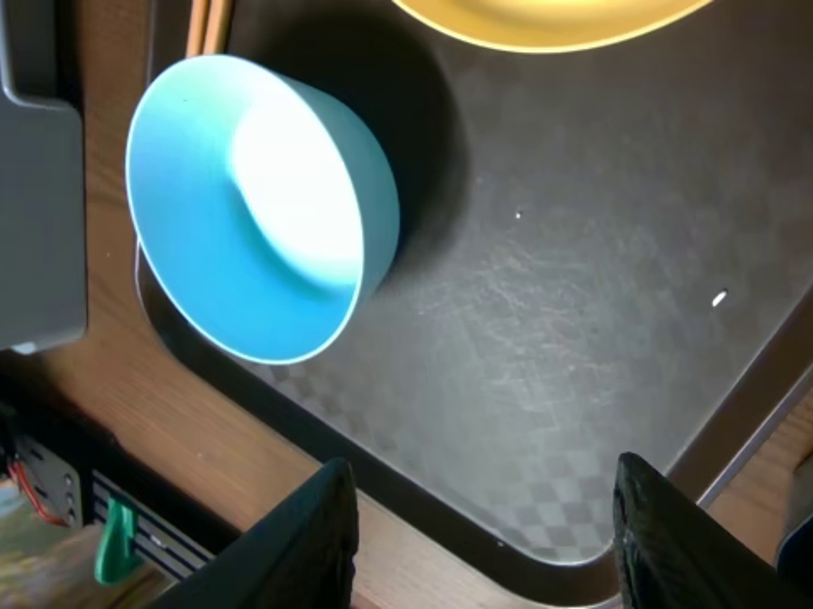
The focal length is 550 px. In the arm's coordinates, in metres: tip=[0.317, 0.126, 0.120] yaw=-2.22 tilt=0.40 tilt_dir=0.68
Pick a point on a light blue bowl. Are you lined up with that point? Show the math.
Light blue bowl: pixel (263, 188)
Going straight down, the gripper lands at: (607, 289)
Error right in the picture: about -0.164 m
Error up in the picture: about 0.029 m
Picture right, in the arm's axes = (cos(yaw), sin(yaw)) = (cos(-2.22), sin(-2.22)) = (-0.605, -0.797)
Picture up, in the arm's axes = (-sin(yaw), cos(yaw)) = (0.797, -0.605)
Move = error right * picture right + error up * picture up = -0.164 * (-0.605, -0.797) + 0.029 * (0.797, -0.605) = (0.122, 0.113) m
New position = tip + move = (0.317, 0.126) + (0.122, 0.113) = (0.439, 0.239) m
Length of the move = sqrt(0.122^2 + 0.113^2) = 0.166 m
Lined up (within 0.02 m)? 0.166 >= 0.02, so no
